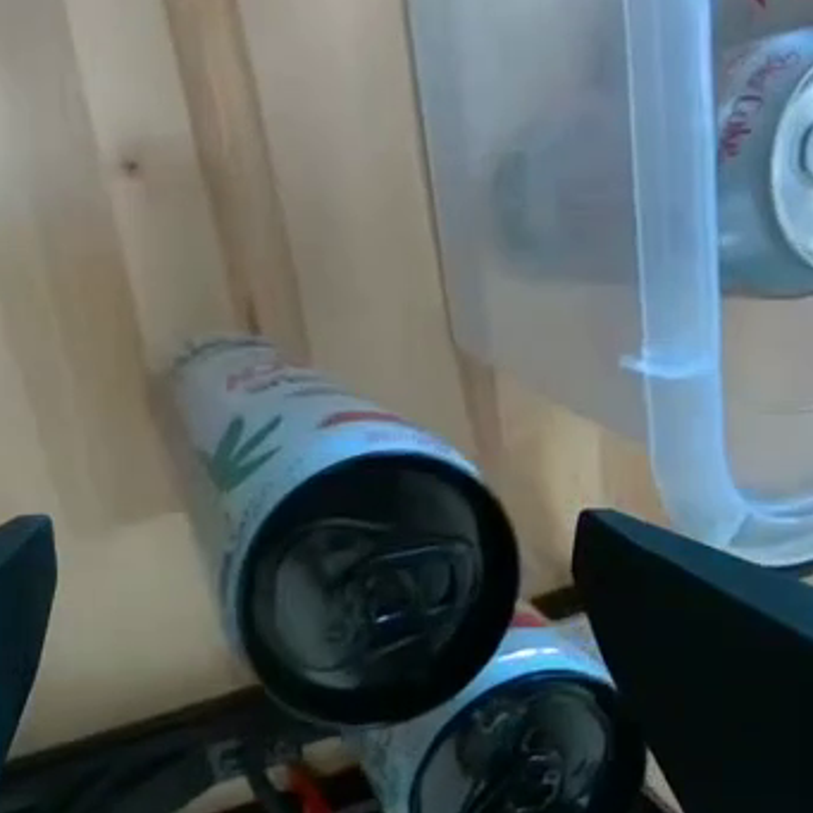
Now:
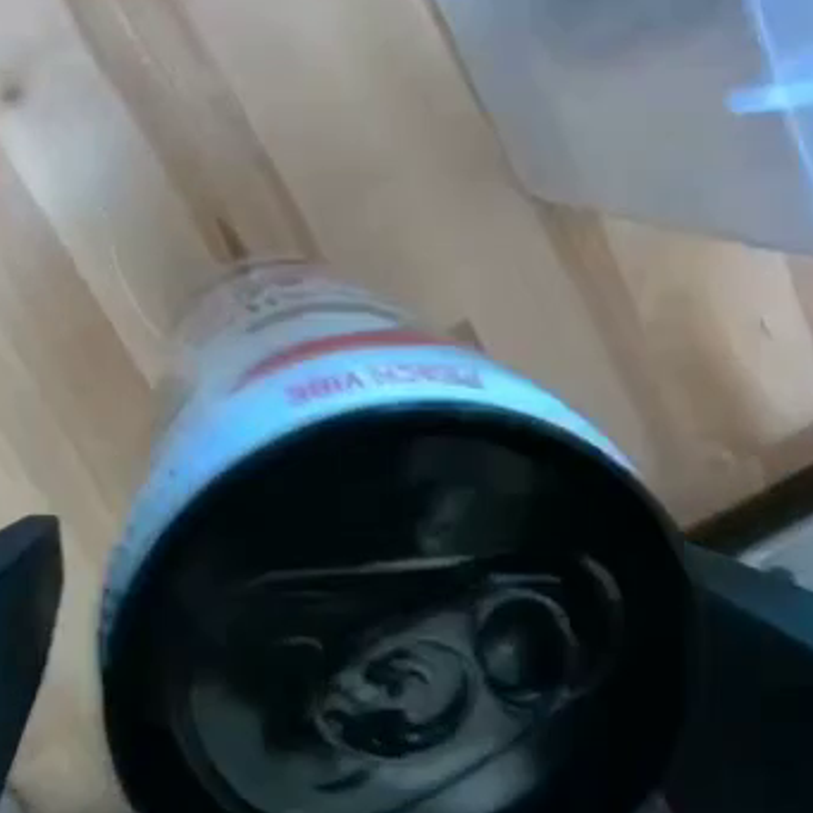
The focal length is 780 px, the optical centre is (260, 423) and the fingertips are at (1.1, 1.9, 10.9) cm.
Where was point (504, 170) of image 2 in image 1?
[444, 318]
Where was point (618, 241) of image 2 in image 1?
[503, 394]
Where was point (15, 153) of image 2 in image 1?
[118, 210]
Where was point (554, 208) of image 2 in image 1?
[468, 357]
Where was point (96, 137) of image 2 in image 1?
[180, 217]
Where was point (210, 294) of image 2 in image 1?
[232, 352]
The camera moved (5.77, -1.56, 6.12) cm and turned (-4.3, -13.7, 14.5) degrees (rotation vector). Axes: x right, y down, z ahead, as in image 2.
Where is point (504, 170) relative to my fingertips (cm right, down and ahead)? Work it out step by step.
Match in image 1: (444, 318)
Lens distortion: small
With the camera's turn undone = (444, 318) rotated by (4.3, 13.7, -14.5) degrees = (615, 173)
Shift in x = 615 - 504 = 111 px
Pixels from centre = 615 - 260 = 355 px
Depth = (focal length * move right - pixels from centre * move ahead) / shift = (780 * 5.77 - 355 * 6.12) / 111 = (4500.6 - 2172.6) / 111 = 2328 / 111 = 21.0 cm
Right of the camera = (x - centre x) * depth / focal length = (504 - 260) * 21.0 / 780 = 6.6 cm
Down from the camera = (y - centre y) * depth / focal length = (170 - 423) * 21.0 / 780 = -6.8 cm
Offset = (right, down, depth) - fingertips = (6.6, -6.8, 21.0) - (1.1, 1.9, 10.9) = (5.5, -8.7, 10.1) cm
Would the fingertips close on that exact spot? no
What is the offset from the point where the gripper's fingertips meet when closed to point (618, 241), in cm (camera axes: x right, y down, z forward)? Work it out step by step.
Match in image 1: (503, 394)
Lens distortion: small
With the camera's turn undone = (503, 394) rotated by (4.3, 13.7, -14.5) degrees = (704, 236)
Shift in x = 704 - 618 = 86 px
Pixels from centre = 704 - 260 = 444 px
Depth = (focal length * move right - pixels from centre * move ahead) / shift = (780 * 5.77 - 444 * 6.12) / 86 = (4500.6 - 2717.28) / 86 = 1783.32 / 86 = 20.7 cm
Right of the camera = (x - centre x) * depth / focal length = (618 - 260) * 20.7 / 780 = 9.5 cm
Down from the camera = (y - centre y) * depth / focal length = (241 - 423) * 20.7 / 780 = -4.8 cm
Offset = (right, down, depth) - fingertips = (9.5, -4.8, 20.7) - (1.1, 1.9, 10.9) = (8.4, -6.7, 9.8) cm
Would the fingertips close on that exact spot? no
